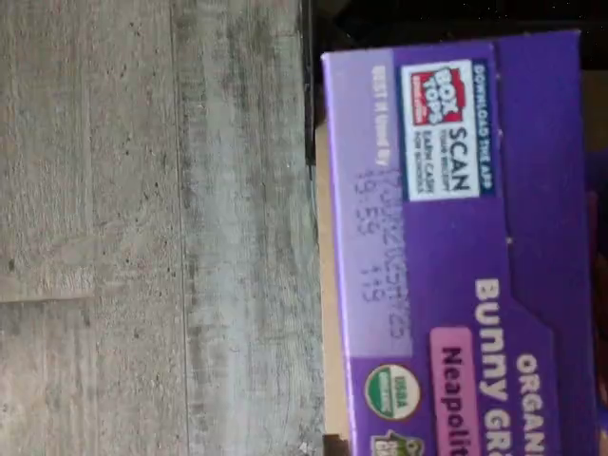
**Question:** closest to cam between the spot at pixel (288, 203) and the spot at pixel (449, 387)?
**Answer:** the spot at pixel (449, 387)

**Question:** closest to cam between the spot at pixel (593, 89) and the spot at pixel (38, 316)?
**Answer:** the spot at pixel (593, 89)

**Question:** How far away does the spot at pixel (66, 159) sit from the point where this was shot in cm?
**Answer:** 37.7 cm

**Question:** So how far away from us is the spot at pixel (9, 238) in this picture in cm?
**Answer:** 37.5 cm

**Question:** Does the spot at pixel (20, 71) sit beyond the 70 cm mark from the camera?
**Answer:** no

